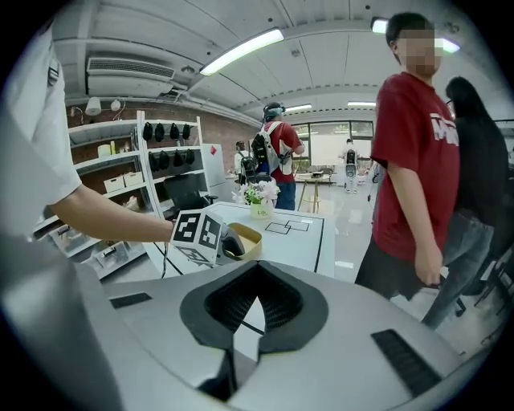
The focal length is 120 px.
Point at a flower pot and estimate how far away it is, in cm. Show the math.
Pixel: (259, 212)
Opposite edges: (250, 211), (272, 211)
Size in pixels = 272 − 250 = 22 px
Physical size ≈ 10.7 cm
Depth = focal length × physical size / size in pixels = 120 × 10.7 / 22 = 58.4 cm
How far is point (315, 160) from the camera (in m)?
4.71
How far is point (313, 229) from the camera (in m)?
0.47
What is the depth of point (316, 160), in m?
4.68
